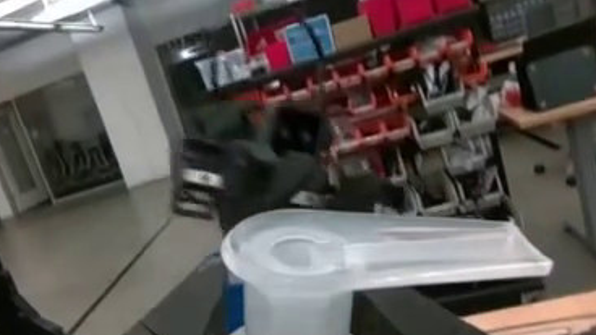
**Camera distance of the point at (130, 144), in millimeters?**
5782 millimeters

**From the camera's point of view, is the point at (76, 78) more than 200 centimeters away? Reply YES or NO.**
YES

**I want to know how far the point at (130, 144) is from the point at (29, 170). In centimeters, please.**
121.4 centimeters

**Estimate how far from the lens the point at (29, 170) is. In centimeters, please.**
564.4 centimeters

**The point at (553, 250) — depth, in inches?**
105.2 inches

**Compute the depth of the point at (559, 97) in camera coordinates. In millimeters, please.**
2106 millimeters

